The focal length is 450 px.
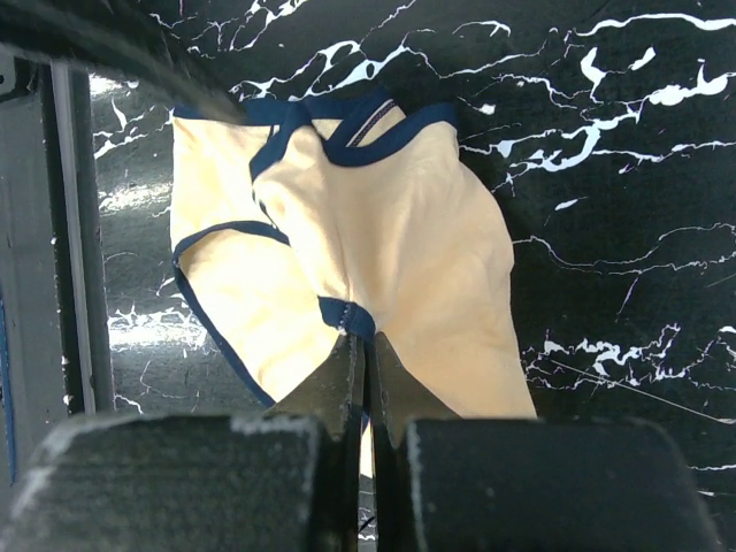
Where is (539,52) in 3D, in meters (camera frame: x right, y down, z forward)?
(0.078, -0.107, 0.209)

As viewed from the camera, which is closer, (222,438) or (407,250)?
(222,438)

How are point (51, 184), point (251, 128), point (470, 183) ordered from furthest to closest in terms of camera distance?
point (51, 184) > point (251, 128) > point (470, 183)

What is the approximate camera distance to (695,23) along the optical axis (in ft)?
0.62

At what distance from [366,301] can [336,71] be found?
0.16 m

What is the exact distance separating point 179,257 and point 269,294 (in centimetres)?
6.5

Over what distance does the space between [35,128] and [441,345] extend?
33.0cm

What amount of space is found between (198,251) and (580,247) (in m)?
0.21

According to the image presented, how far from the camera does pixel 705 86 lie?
7.43 inches

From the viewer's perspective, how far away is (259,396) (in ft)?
0.87

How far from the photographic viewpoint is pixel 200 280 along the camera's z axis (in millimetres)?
272

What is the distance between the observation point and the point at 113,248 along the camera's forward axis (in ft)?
0.98

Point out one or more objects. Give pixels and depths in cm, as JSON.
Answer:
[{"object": "underwear", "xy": [391, 230], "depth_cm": 15.6}]

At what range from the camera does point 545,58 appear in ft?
0.68

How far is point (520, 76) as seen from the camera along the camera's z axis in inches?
8.36

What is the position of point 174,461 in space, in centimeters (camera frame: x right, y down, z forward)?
(-1.4, 1.3, 3.1)

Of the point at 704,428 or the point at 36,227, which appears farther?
the point at 36,227

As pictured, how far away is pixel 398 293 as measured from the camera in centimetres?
15.4
